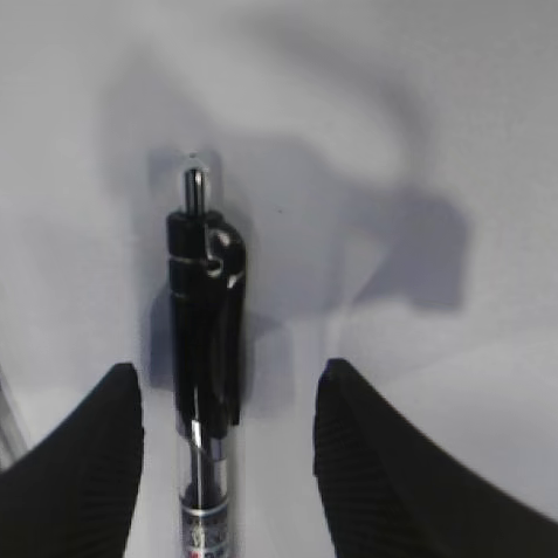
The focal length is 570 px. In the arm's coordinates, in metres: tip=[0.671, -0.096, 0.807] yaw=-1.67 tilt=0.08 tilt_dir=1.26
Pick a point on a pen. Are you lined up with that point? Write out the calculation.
Pen: at (205, 245)
Where the gripper would land: (223, 377)
Error right in the image ≈ -0.004 m
Error up in the image ≈ 0.029 m
Image right, in the arm's axes = (cos(yaw), sin(yaw)) = (cos(-1.67), sin(-1.67)) = (-0.099, -0.995)
Image up, in the arm's axes = (-sin(yaw), cos(yaw)) = (0.995, -0.099)
Move = error right × image right + error up × image up = -0.004 × (-0.099, -0.995) + 0.029 × (0.995, -0.099) = (0.029, 0.001) m
Target = tip + move = (0.671, -0.096) + (0.029, 0.001) = (0.700, -0.095) m
Length of the move = √(0.029² + 0.001²) = 0.029 m
Lined up (within 0.02 m)? 0.029 ≥ 0.02, so no
